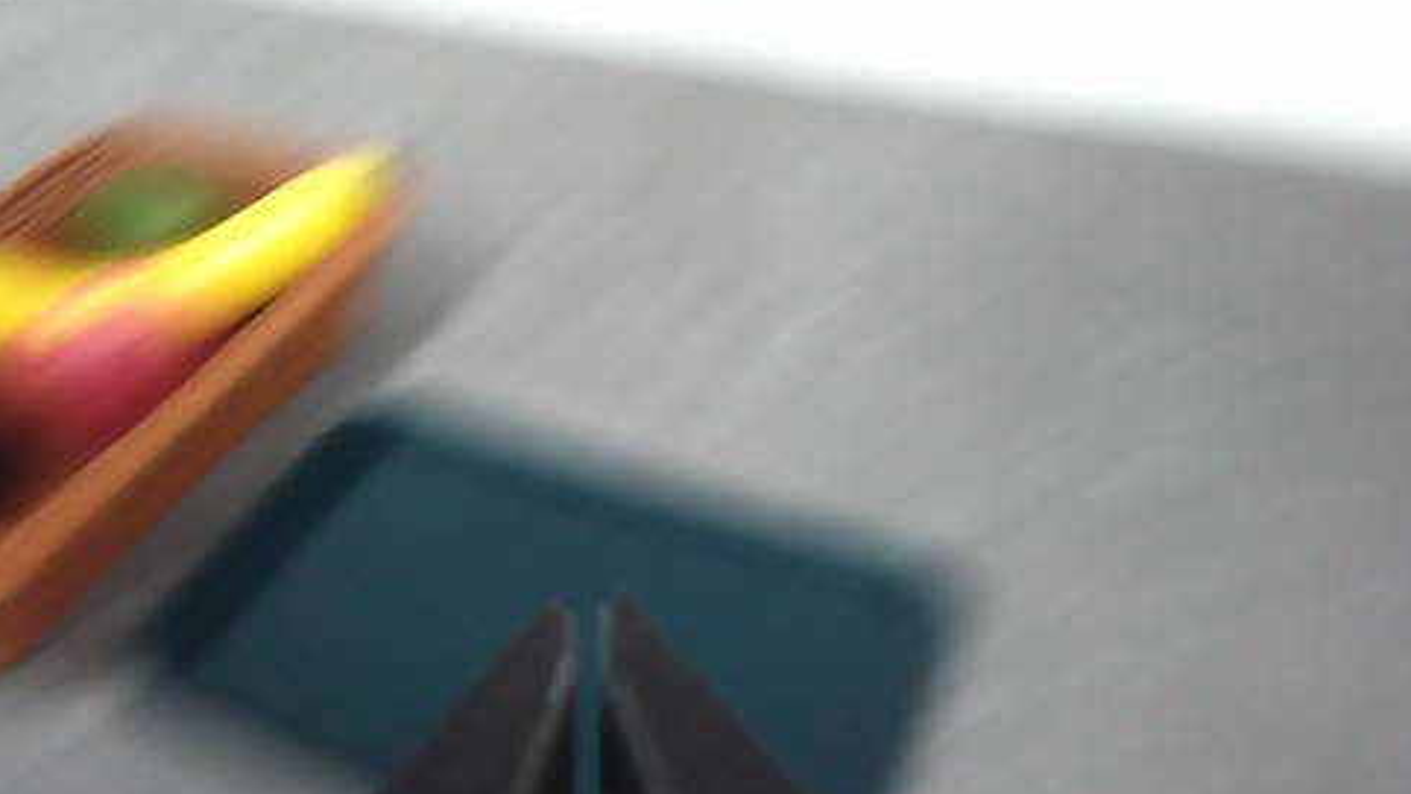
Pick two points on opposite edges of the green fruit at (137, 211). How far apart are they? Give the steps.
Real size ≈ 7.9 cm
Opposite edges: (67, 240), (212, 182)
Apparent size = √((212 − 67)² + (240 − 182)²) = 156 px
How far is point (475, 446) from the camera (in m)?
0.549
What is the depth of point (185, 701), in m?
0.458
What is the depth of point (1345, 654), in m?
0.444
